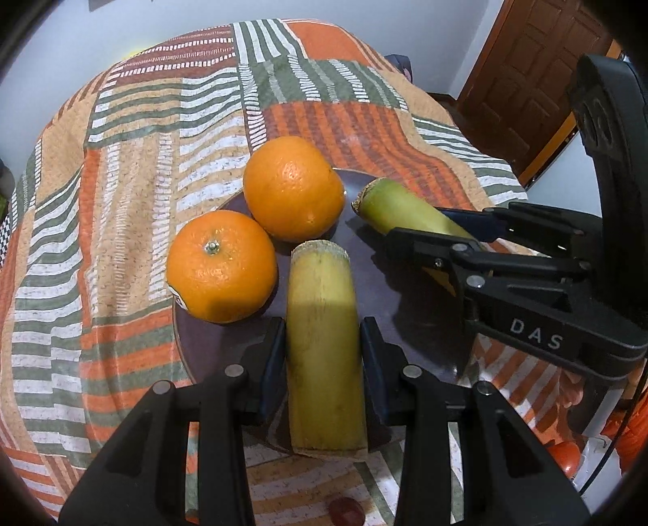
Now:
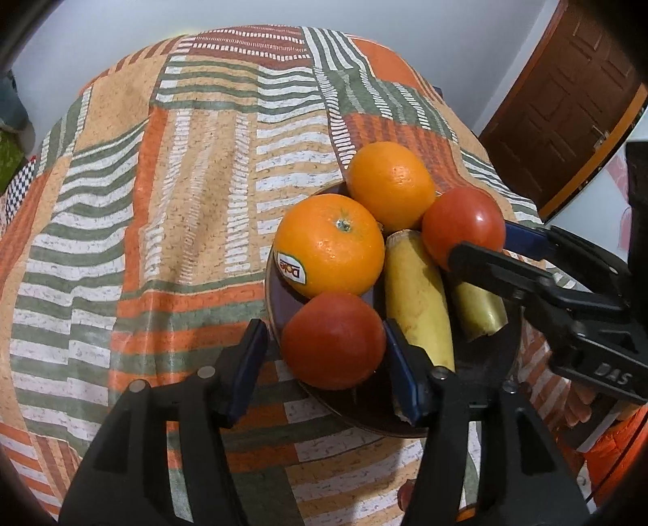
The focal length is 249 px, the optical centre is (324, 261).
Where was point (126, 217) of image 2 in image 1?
[78, 259]
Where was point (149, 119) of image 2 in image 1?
[84, 164]
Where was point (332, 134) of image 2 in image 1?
[249, 134]
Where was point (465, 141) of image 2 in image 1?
[420, 107]
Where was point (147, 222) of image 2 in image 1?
[90, 264]
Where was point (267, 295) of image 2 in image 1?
[174, 320]
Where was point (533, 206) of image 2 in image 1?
[507, 167]
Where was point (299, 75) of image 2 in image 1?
[222, 78]
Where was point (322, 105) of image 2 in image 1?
[239, 105]
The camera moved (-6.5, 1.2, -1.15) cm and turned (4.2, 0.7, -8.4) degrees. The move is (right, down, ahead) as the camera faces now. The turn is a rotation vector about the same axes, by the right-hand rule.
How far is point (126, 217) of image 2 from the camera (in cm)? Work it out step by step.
In image 1: (78, 259)
Lens distortion: too large to triangulate
Depth by eye ≈ 15.0 cm
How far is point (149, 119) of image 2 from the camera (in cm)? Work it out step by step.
In image 1: (84, 164)
Lens distortion: too large to triangulate
Depth by eye ≈ 16.8 cm
